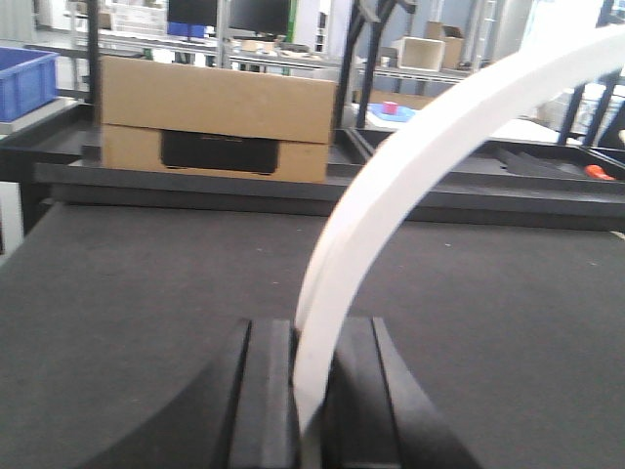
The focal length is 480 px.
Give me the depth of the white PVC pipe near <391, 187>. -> Around 9 cm.
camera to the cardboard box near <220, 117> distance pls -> Around 94 cm.
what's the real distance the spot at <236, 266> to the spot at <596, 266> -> Around 72 cm.
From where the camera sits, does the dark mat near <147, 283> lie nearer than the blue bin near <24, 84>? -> Yep.
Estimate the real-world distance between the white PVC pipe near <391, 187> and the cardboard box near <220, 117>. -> Around 89 cm.
